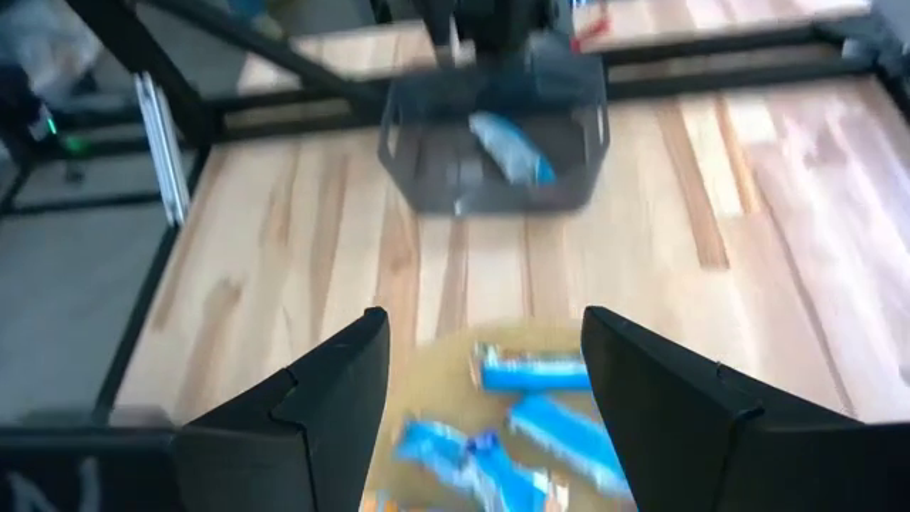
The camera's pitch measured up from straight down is 31°.
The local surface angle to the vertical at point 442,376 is 88°.
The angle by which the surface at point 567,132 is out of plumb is 88°.
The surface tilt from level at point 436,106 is 76°.
